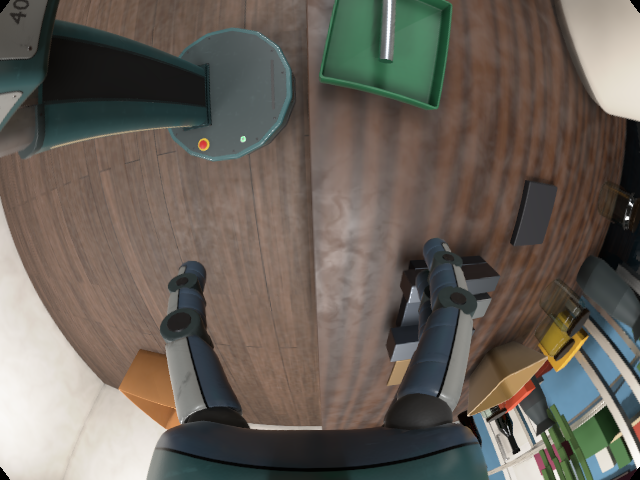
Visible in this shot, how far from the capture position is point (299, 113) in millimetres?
936

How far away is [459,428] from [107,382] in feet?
16.31

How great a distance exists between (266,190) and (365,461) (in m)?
1.13

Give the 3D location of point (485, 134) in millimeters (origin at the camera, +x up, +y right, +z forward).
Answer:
(150, 235, 254)

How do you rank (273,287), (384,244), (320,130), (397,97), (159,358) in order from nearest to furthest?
(397,97) → (320,130) → (384,244) → (273,287) → (159,358)

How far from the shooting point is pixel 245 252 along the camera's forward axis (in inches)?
48.77

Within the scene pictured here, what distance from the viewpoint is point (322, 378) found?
0.48 m

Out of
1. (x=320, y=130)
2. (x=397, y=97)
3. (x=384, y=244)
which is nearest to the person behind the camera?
(x=397, y=97)

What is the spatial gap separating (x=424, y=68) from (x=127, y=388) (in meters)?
2.59

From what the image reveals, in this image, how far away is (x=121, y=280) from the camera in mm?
1325

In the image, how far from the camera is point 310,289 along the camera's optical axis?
136.0 centimetres

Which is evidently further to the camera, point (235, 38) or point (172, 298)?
point (235, 38)

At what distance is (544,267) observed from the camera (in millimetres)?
370

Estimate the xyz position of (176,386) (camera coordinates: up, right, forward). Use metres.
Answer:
(-0.042, -0.041, 0.050)

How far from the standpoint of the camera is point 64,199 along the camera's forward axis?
1.01 m

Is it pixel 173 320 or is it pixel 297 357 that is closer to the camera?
pixel 173 320

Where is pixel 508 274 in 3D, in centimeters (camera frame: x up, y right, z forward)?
(-7.0, 38.2, 36.9)

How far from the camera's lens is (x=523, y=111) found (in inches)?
9.10

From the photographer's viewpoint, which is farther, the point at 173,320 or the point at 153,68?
the point at 153,68

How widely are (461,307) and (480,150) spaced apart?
310 mm

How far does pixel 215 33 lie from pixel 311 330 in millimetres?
1696

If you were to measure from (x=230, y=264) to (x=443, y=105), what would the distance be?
1267mm

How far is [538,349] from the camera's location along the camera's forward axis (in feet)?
1.83
